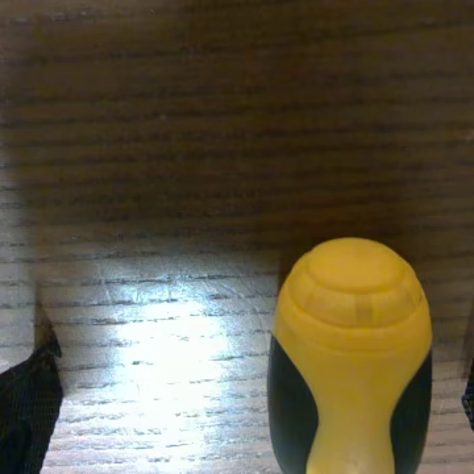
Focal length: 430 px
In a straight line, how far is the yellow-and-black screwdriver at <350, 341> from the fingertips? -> The yellow-and-black screwdriver at <350, 341> is 39 millimetres away.
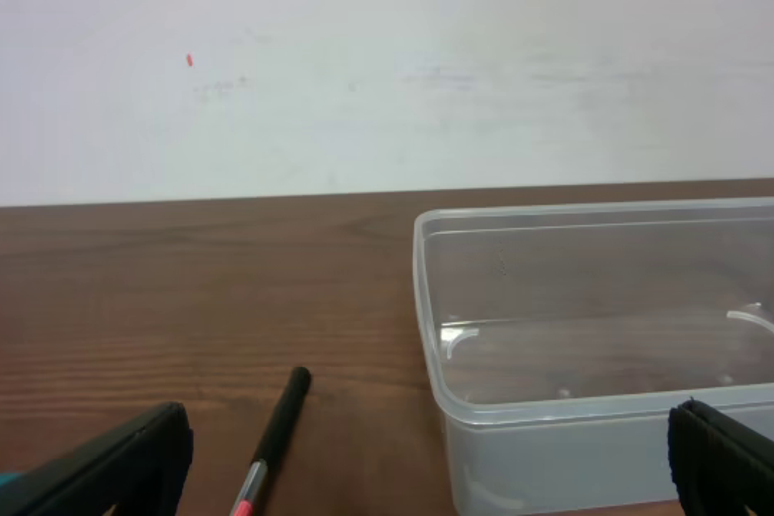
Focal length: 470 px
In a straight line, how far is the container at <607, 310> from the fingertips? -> The container at <607, 310> is 332 millimetres away.
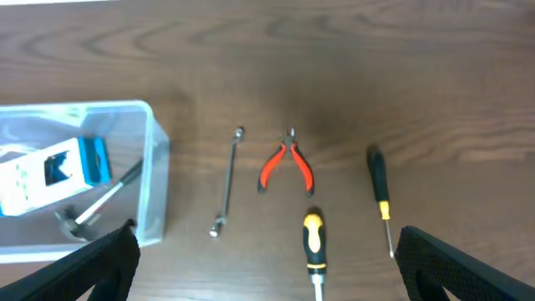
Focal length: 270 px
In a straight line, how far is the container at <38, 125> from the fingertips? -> The container at <38, 125> is 441 millimetres away.
